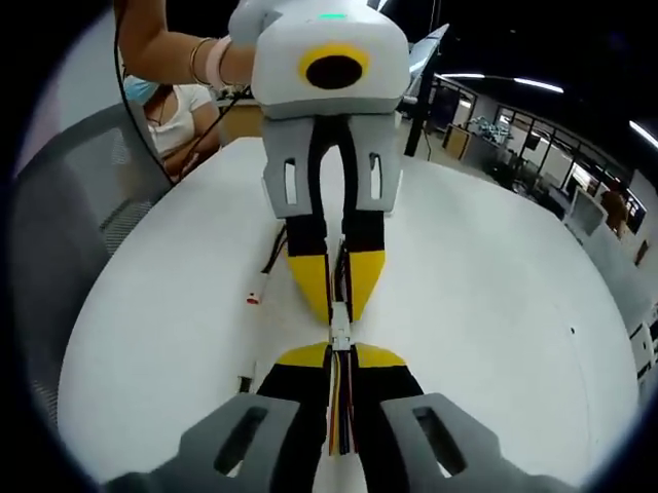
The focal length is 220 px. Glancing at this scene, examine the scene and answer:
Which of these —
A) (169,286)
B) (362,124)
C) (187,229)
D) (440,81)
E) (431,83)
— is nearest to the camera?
(362,124)

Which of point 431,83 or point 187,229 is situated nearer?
point 187,229

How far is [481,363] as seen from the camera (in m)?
0.13

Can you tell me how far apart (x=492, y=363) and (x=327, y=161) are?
386mm

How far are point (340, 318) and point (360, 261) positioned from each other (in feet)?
0.14

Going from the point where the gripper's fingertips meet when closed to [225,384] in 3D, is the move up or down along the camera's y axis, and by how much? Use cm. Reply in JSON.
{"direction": "down", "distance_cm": 2.7}

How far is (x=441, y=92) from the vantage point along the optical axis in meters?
3.70

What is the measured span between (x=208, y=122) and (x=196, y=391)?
70.5 centimetres

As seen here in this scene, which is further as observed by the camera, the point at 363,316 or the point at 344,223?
the point at 363,316

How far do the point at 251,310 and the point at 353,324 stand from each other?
2.88 inches

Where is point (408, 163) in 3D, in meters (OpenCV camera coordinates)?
(0.168, -0.196, 0.454)

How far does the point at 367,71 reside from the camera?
0.224 ft

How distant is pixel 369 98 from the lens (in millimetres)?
85

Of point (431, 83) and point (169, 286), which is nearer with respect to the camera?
point (169, 286)

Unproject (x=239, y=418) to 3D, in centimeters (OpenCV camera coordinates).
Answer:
(-2.8, 5.0, 4.3)

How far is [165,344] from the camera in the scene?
0.10 m

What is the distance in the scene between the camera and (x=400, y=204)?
0.950 ft

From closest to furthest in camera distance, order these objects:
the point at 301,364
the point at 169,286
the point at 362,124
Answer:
1. the point at 301,364
2. the point at 362,124
3. the point at 169,286

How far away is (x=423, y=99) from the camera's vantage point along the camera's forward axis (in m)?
0.43

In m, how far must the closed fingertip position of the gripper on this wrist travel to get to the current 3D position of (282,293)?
0.06

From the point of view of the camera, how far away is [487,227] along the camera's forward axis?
29.4 cm

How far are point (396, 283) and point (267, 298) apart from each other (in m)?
0.11

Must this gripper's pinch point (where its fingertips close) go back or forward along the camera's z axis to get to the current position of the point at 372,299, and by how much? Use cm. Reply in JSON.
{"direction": "forward", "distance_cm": 3.7}

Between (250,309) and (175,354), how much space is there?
6.7 centimetres

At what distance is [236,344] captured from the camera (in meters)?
0.12

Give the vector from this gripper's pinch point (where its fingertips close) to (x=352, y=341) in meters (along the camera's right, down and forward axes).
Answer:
(0.000, 0.008, 0.008)

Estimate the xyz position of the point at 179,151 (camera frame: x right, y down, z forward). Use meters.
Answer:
(-0.476, -0.295, 0.479)
